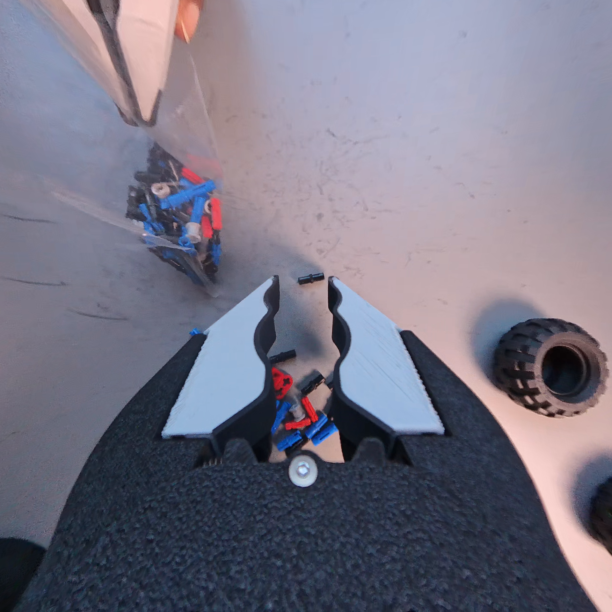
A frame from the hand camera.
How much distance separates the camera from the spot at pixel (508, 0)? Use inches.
7.0 inches

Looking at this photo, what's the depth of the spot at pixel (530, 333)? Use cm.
14.5 centimetres

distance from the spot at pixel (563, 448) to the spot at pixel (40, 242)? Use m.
0.348 metres

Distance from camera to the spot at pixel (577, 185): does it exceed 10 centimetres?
yes

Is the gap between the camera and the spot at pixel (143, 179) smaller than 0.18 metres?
yes

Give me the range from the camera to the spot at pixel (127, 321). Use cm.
15.4 centimetres

